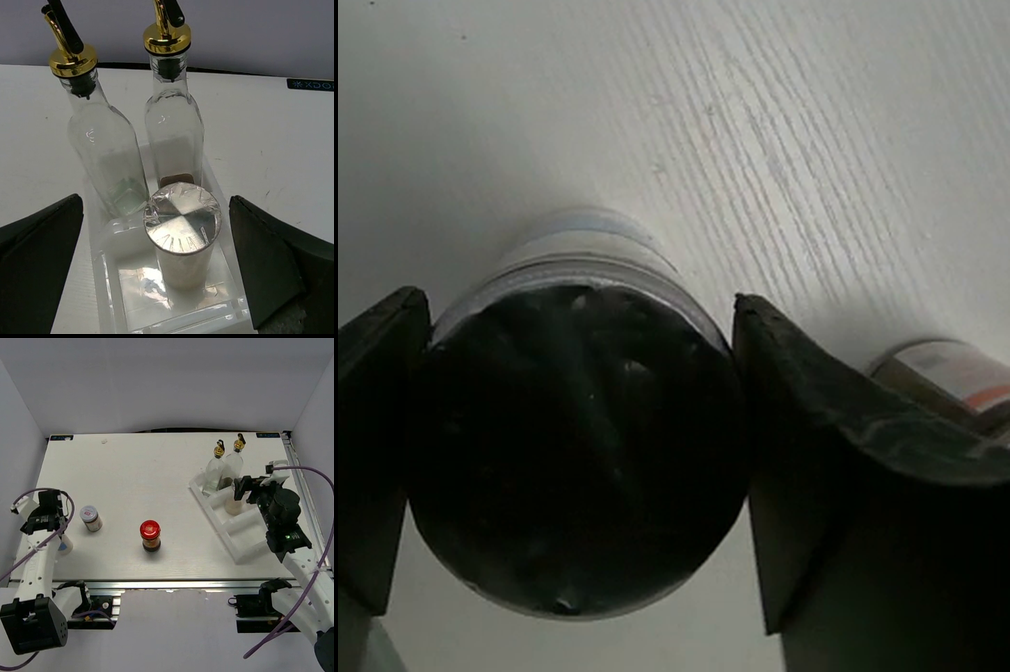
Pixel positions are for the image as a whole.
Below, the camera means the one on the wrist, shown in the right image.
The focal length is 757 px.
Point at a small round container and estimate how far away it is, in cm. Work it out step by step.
Location: (577, 477)
Edges: (442, 563), (705, 313)
Apparent size = √((705 - 442)² + (563 - 313)²) = 363 px
True size ≈ 5.6 cm
Distance from the camera = focal length × true size / apparent size = 757 × 5.6 / 363 = 11.7 cm
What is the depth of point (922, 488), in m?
0.060
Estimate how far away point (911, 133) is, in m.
0.265
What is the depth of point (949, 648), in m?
0.062
